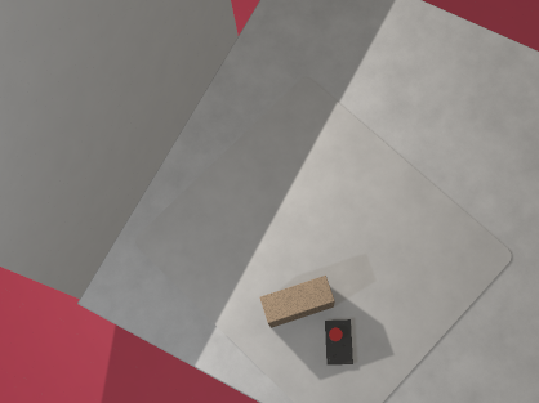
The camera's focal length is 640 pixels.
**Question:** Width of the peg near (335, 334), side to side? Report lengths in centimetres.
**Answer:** ~2.1 centimetres.

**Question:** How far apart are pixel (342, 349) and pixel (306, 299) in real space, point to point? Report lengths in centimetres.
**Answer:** ~11.0 centimetres.

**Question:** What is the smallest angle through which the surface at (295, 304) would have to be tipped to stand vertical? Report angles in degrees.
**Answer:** ~89 degrees.

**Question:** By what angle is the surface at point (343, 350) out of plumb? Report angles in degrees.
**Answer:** ~89 degrees.

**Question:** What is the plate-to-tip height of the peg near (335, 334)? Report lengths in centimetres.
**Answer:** ~1.2 centimetres.

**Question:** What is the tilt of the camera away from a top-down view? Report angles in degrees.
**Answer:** ~18 degrees.

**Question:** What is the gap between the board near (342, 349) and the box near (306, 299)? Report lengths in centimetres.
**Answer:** ~1.7 centimetres.

